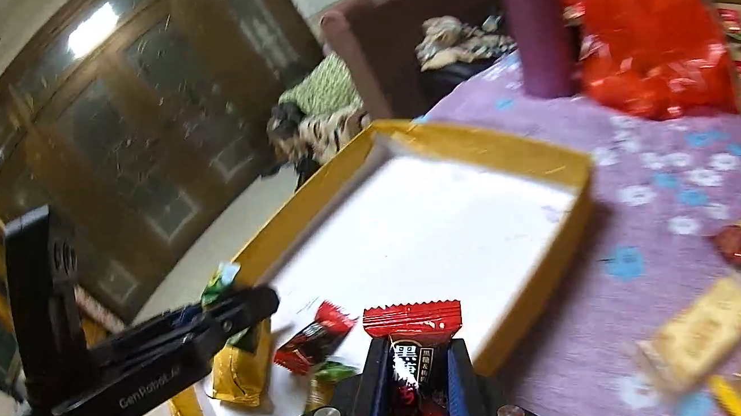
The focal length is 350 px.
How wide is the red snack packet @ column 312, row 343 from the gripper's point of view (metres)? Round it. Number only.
0.03

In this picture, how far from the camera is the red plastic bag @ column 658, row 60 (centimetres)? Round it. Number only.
23

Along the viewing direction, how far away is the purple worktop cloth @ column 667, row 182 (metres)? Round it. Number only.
0.21

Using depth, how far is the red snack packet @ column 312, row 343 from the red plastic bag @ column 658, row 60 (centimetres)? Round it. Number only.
39

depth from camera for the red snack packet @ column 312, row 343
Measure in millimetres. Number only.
230

